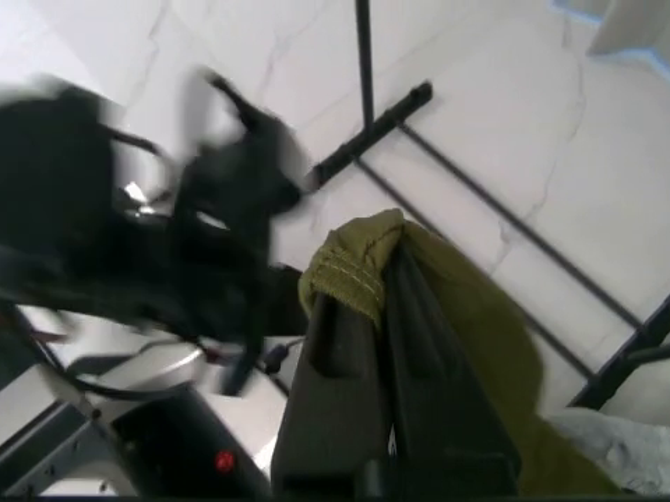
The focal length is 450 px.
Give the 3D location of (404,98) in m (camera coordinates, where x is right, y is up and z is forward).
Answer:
(0.167, 0.371, 1.095)

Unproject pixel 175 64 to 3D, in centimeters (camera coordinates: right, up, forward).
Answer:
(-45.3, 52.9, 126.4)

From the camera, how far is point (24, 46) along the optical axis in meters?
1.337

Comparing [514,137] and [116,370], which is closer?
[116,370]

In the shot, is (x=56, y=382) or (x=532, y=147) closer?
(x=56, y=382)

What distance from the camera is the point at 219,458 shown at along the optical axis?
0.636m

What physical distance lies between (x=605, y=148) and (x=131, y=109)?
47.15 inches

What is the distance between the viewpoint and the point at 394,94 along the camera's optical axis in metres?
1.146

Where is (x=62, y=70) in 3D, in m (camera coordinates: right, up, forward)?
(-0.799, 0.530, 1.292)

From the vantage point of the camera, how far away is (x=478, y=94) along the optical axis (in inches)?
44.07

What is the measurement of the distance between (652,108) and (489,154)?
0.403 metres

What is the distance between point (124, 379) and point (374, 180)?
2.186 feet

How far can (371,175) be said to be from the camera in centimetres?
106.2

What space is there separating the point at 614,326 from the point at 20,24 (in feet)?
5.973

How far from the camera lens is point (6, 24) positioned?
1.368 metres

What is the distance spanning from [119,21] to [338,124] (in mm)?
801

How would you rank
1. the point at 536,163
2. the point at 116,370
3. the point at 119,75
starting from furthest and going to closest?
the point at 119,75 → the point at 536,163 → the point at 116,370

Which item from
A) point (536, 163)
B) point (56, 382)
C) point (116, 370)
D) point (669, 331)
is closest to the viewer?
point (56, 382)

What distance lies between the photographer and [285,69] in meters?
1.213

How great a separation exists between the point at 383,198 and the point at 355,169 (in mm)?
103

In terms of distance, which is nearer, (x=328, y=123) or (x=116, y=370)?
(x=116, y=370)

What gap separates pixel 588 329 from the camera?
0.890 meters

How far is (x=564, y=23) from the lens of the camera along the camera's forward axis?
3.844ft
